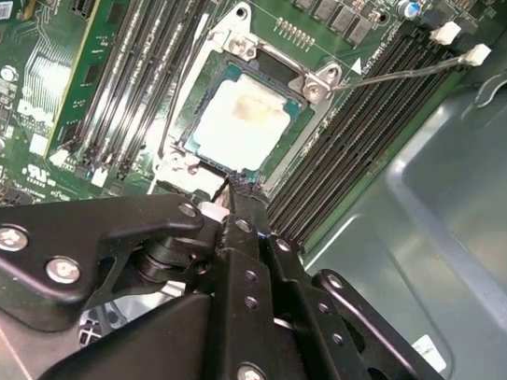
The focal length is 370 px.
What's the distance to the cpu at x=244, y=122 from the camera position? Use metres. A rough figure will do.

Approximately 0.20 m.

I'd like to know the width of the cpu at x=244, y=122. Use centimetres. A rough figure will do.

Approximately 4 cm.

